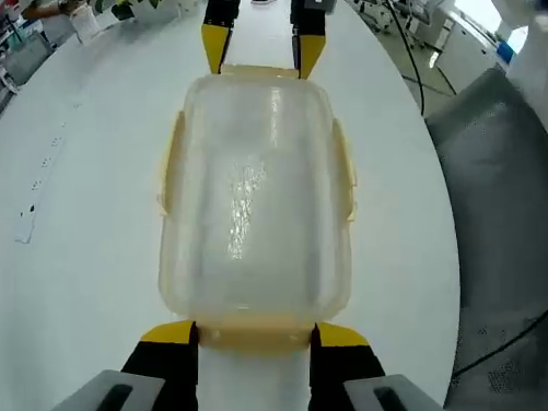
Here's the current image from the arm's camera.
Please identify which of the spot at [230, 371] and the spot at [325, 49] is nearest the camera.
The spot at [230, 371] is in front.

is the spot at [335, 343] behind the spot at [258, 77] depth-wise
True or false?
false

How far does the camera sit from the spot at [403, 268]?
Roughly 204 mm from the viewpoint.

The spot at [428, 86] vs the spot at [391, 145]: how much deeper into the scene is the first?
The spot at [428, 86] is 1353 mm farther back.

